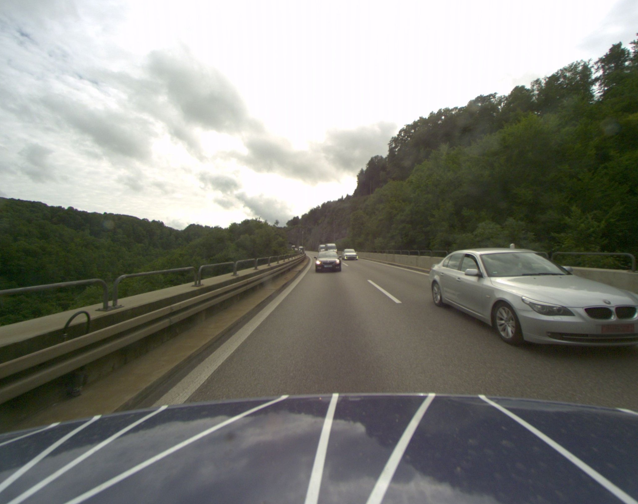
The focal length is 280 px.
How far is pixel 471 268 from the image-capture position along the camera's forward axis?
7498 millimetres

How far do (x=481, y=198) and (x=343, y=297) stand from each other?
2624 centimetres

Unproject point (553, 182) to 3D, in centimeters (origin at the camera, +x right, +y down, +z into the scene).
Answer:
(2010, -596, 2312)

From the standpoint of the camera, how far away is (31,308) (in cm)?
282

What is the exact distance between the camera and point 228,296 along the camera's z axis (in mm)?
7016

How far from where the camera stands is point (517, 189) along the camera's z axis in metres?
22.6

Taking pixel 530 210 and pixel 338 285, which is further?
pixel 530 210

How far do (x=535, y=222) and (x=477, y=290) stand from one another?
23.3 metres

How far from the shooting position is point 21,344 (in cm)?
295

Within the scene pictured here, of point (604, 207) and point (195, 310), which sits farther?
point (604, 207)

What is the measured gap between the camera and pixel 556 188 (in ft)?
79.7

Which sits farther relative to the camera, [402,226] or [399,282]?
[402,226]

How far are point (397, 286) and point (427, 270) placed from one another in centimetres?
408

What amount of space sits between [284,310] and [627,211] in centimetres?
2452

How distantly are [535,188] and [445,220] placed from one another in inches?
300

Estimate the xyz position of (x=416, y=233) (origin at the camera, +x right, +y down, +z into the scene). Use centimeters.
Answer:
(1209, -226, 3435)

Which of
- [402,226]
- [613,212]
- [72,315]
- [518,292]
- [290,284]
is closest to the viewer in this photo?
[518,292]

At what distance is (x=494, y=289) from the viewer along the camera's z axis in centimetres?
525

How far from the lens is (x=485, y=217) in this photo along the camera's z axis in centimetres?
2323

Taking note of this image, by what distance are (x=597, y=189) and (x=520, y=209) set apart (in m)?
4.89

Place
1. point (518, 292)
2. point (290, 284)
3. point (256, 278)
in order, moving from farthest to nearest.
point (290, 284), point (256, 278), point (518, 292)

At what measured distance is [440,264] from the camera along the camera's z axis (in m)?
7.26

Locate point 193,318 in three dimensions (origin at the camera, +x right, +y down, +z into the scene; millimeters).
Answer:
(-2249, 1208, 5296)
